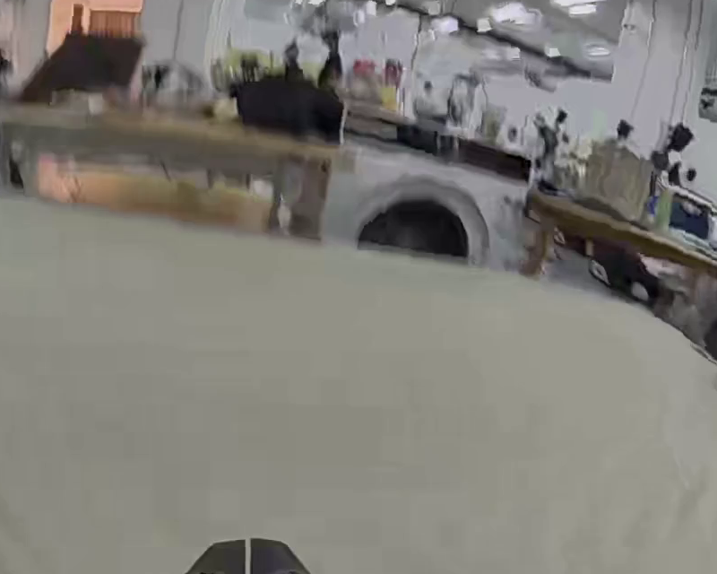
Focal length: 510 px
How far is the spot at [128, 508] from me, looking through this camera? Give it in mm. Approximately 281 mm.
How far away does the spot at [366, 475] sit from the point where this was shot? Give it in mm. Approximately 389 mm.
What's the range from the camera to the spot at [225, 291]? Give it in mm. Approximately 654 mm.
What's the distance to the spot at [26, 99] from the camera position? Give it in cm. Approximately 88.7 cm.
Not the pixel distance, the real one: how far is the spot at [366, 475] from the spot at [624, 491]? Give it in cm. Approximately 29.4 cm.
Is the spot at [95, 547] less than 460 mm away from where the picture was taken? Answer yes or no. Yes.
